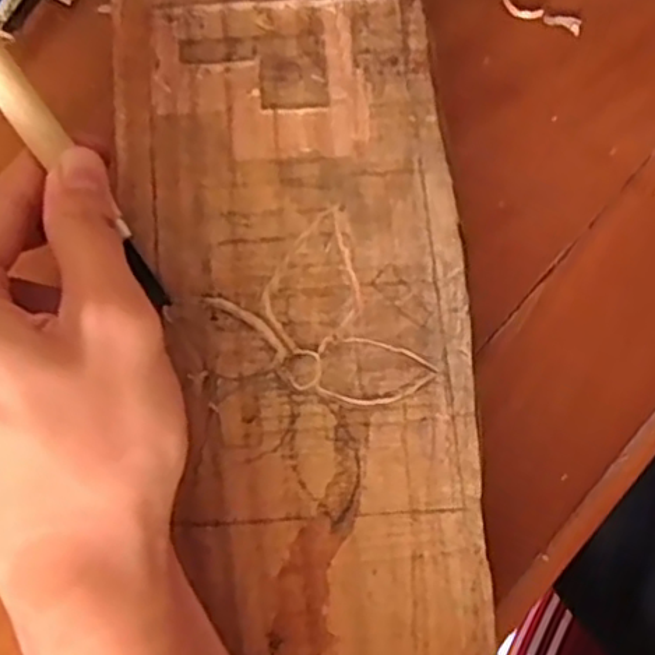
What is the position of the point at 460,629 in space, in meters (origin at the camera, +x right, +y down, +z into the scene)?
(0.041, 0.094, 0.241)

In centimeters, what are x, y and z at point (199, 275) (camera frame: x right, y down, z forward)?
(-4.2, -1.6, 27.2)

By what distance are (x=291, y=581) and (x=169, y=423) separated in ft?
0.224

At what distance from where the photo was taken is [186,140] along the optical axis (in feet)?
0.940

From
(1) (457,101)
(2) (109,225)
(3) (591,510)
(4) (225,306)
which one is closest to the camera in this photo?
(2) (109,225)

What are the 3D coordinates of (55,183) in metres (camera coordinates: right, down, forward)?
(-0.079, -0.041, 0.248)

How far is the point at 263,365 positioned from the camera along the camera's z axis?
0.864ft

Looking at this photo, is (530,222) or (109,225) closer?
(109,225)

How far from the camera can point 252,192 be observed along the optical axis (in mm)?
280

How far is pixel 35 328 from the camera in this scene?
219mm

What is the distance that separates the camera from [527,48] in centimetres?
34.4

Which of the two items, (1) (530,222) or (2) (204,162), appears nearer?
(2) (204,162)

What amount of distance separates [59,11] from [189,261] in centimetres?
14.1

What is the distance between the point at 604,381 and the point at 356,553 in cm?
12.1

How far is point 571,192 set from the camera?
0.326 meters

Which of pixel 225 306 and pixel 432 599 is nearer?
pixel 432 599

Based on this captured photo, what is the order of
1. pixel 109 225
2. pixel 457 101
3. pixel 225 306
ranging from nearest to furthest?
pixel 109 225, pixel 225 306, pixel 457 101

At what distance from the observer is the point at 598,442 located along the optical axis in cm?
29.7

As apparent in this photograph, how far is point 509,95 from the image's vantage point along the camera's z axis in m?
0.339

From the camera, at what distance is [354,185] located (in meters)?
0.281

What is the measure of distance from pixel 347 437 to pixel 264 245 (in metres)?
0.070

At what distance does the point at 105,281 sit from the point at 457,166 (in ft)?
0.527

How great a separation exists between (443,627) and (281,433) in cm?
8.0
